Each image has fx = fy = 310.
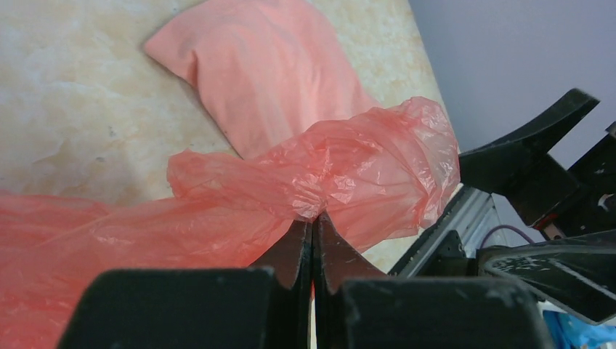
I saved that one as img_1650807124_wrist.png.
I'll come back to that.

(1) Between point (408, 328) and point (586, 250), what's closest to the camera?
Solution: point (408, 328)
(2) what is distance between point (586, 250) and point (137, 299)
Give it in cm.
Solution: 22.0 centimetres or so.
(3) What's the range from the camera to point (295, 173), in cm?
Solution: Around 15.0 centimetres.
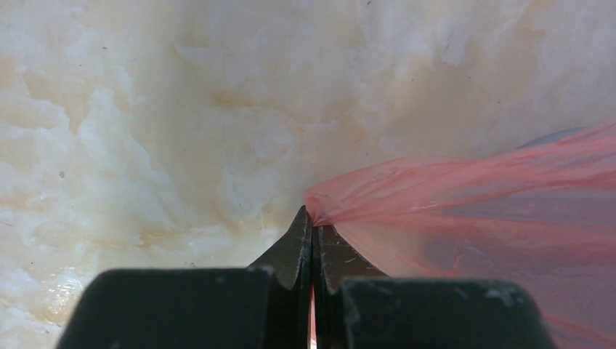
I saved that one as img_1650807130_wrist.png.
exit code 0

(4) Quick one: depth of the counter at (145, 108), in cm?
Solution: About 12.4 centimetres from the camera.
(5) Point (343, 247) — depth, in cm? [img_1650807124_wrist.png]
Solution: Its depth is about 9.6 centimetres.
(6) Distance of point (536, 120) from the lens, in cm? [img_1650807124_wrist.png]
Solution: Close to 25.0 centimetres.
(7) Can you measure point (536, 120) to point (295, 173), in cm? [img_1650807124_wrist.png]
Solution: Estimated: 21.8 centimetres.
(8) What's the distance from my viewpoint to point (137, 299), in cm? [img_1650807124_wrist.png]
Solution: I'd estimate 3.2 centimetres.
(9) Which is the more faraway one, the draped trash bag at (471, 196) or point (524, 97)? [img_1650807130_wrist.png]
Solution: The draped trash bag at (471, 196), by depth.
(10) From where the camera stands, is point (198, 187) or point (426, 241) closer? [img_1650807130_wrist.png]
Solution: Point (198, 187) is in front.
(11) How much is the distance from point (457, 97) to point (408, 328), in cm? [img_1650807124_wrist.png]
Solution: Estimated: 77.5 centimetres.
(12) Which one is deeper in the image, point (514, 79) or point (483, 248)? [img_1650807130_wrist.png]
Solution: Point (483, 248) sits farther back.
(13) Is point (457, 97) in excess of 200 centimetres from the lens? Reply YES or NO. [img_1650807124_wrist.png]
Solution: NO
